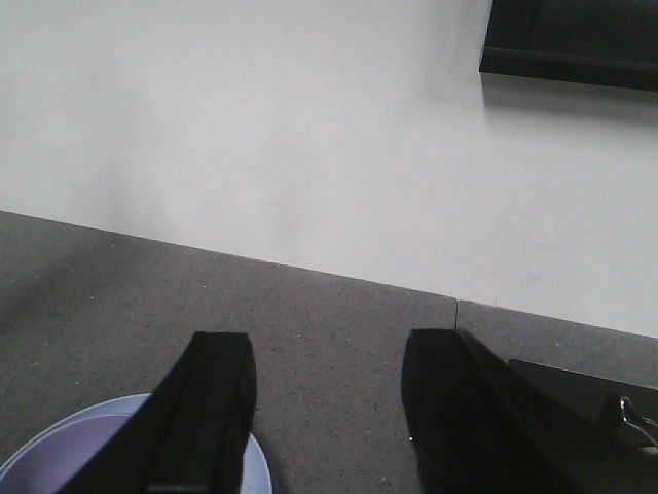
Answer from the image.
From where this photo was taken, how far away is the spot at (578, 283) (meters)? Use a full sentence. The camera's distance to the spot at (578, 283) comes out to 0.647m.
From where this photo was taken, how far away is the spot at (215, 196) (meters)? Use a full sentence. The camera's distance to the spot at (215, 196) comes out to 0.731m.
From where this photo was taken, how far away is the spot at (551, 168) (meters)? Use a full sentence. The camera's distance to the spot at (551, 168) comes out to 0.591m.
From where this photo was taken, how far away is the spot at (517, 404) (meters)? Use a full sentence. The camera's distance to the spot at (517, 404) comes out to 0.081m.
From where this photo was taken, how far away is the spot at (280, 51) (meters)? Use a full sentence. The camera's distance to the spot at (280, 51) comes out to 0.614m.
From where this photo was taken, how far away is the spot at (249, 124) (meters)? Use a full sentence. The camera's distance to the spot at (249, 124) comes out to 0.666m.
